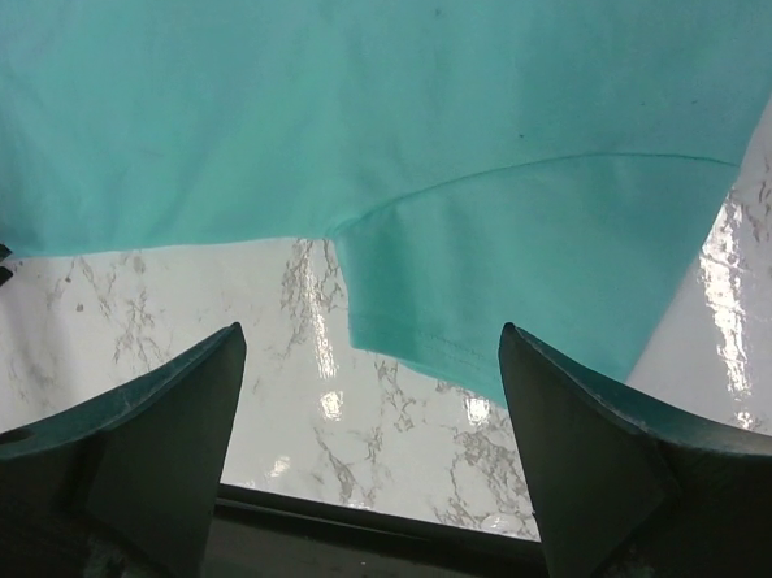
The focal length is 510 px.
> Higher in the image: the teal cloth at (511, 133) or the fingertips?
In the image, the teal cloth at (511, 133) appears higher than the fingertips.
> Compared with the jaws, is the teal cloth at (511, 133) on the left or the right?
Right, no doubt.
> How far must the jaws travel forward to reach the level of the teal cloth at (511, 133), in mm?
Around 113 mm forward.
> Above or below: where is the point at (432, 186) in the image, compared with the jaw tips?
In the image, the point at (432, 186) is above the jaw tips.
